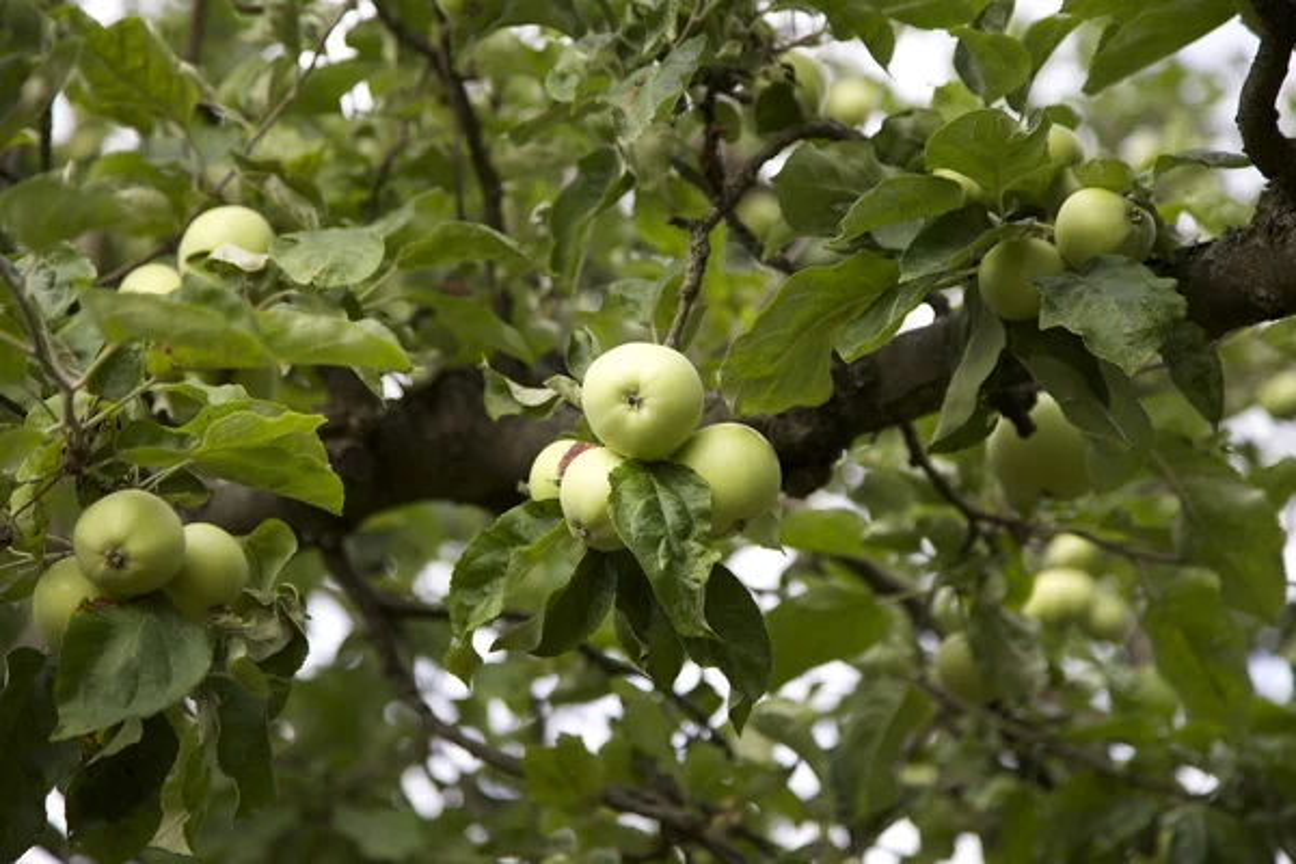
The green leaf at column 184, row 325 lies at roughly 0.91m from the camera.
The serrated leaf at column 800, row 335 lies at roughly 1.08m from the camera.
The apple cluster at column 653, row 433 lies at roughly 0.99m from the camera.
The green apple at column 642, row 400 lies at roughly 0.98m from the camera.
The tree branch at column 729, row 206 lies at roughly 1.16m from the camera.
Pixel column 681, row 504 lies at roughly 0.98m from the camera.
